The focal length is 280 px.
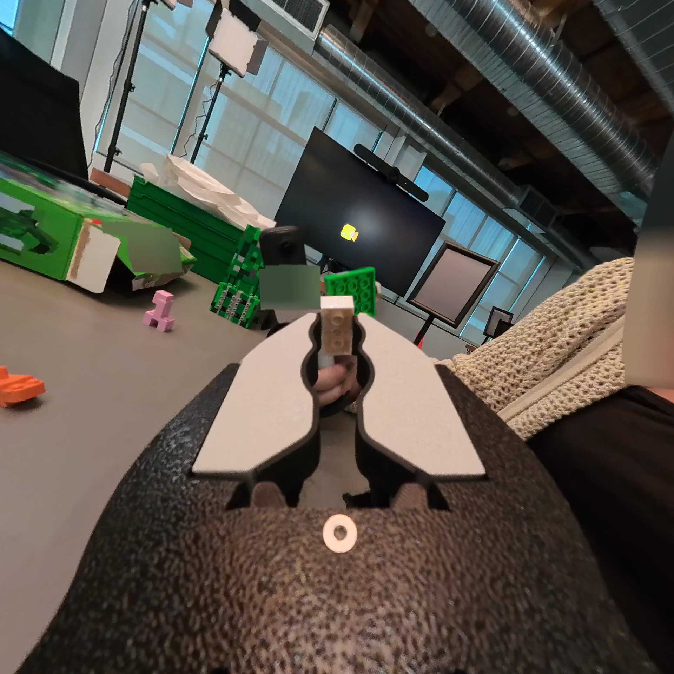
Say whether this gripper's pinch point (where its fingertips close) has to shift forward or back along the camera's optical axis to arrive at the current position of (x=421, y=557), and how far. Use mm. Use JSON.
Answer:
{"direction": "back", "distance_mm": 97}

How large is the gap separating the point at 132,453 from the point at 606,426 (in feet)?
1.291

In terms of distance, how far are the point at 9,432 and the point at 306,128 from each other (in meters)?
4.617

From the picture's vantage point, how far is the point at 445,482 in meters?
0.062

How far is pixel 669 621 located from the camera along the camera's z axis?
20.0 cm

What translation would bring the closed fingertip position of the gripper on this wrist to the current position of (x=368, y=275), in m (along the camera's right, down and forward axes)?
(0.019, -0.029, 0.028)

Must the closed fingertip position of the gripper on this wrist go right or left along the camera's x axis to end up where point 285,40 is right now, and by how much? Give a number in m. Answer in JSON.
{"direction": "left", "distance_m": 0.586}

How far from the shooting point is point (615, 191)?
107.91 inches

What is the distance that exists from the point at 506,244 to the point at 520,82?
301.1 centimetres

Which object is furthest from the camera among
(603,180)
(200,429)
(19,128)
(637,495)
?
(603,180)

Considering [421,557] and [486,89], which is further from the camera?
[486,89]

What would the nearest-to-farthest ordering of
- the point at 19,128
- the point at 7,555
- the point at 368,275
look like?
the point at 7,555, the point at 368,275, the point at 19,128

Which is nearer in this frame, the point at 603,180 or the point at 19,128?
the point at 19,128

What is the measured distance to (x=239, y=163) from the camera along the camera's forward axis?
3.745 m

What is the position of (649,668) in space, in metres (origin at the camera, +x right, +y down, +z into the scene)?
(0.044, 0.046, 0.040)

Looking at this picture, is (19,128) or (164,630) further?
(19,128)

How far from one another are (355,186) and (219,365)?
2928mm

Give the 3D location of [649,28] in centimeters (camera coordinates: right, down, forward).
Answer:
(176.8, -174.3, 160.0)

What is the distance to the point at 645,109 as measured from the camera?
95.48 inches

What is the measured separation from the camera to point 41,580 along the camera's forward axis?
0.101 meters

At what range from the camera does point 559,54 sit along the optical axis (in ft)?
6.573

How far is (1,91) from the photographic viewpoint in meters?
0.845

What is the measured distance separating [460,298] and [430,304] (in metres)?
0.118

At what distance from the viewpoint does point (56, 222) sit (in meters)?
0.280

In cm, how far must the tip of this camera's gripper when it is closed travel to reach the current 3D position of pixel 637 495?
29.2

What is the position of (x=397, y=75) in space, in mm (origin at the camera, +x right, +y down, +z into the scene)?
(729, -3145, 3402)

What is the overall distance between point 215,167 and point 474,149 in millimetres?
3294
